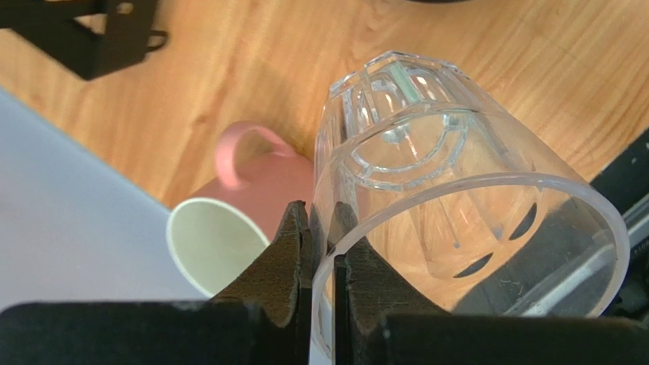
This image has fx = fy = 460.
Input: Say how far the spot at pixel <29, 74> is from the spot at pixel <312, 11>. Give it in inches. Tell me briefly.
Output: 12.2 inches or so.
Input: Say how far the spot at pixel <541, 74> is from the spot at pixel <361, 265>. Give it in inches. Tell me briefly.
Output: 8.8 inches or so.
Input: Say how far the spot at pixel <286, 105> is from the spot at pixel <396, 353>. Give it in inches. Tell me briefly.
Output: 12.5 inches or so.
Input: Please tell me the depth of the spot at pixel <29, 74> as seen from the camera. Give it in inches. Tell me briefly.
Output: 17.1 inches or so.
